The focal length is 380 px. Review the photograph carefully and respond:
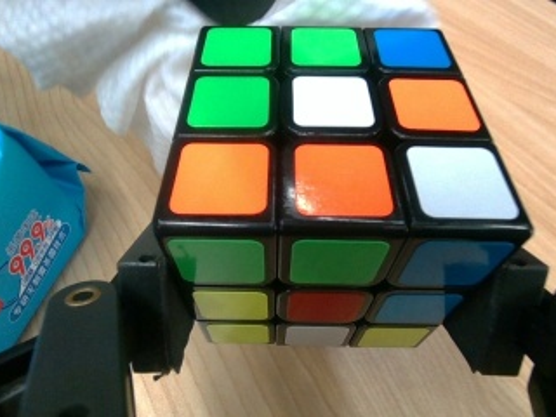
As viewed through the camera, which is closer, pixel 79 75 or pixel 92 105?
pixel 79 75

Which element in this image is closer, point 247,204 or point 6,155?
point 247,204

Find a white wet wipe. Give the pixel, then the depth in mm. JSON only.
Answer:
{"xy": [115, 52], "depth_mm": 113}

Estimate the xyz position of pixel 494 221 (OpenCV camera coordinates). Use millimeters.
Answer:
(29, 2, 51)

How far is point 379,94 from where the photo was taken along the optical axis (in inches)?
2.53

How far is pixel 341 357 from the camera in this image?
14.5 cm

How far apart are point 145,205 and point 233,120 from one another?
135 millimetres

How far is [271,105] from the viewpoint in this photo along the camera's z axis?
6.3cm

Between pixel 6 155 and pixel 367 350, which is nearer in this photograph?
pixel 6 155

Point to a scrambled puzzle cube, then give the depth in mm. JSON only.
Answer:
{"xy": [336, 164], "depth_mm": 56}

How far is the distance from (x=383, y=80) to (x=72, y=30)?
0.294 ft

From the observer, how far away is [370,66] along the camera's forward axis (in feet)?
0.224

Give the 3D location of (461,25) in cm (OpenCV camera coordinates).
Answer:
(14.4, -14.4, 29.7)

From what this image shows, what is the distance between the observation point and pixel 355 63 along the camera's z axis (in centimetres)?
6.8

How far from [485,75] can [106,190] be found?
0.827 ft

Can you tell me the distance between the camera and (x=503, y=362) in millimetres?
75

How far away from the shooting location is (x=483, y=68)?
10.38 inches

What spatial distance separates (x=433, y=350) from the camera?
0.148m

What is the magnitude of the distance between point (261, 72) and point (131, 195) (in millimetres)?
139
